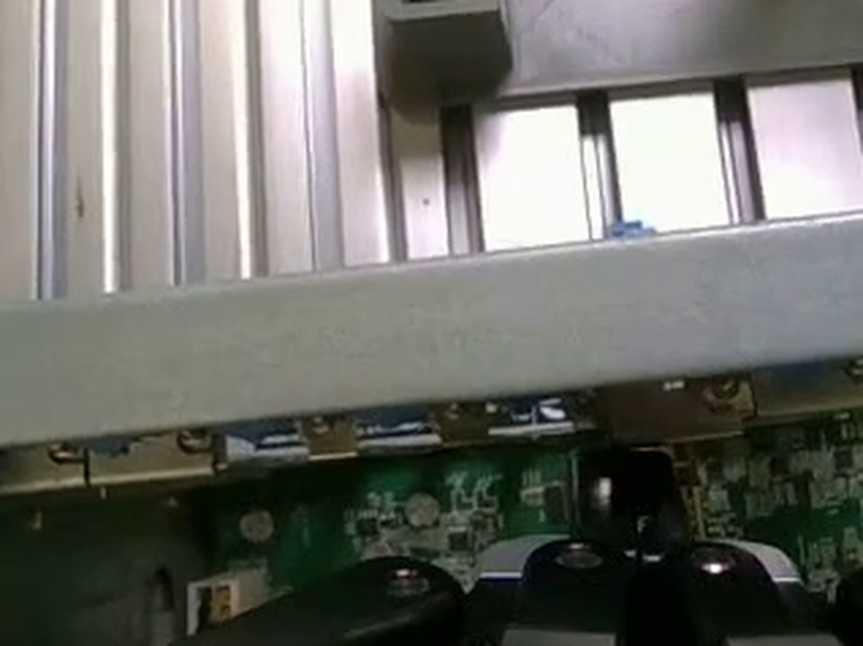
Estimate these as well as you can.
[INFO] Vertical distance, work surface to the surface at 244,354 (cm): 17
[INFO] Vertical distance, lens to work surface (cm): 29
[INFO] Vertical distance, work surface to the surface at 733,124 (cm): 0
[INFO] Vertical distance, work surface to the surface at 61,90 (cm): 0
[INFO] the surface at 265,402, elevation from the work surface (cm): 17
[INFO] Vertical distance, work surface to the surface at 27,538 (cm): 9
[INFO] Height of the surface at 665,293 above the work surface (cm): 17
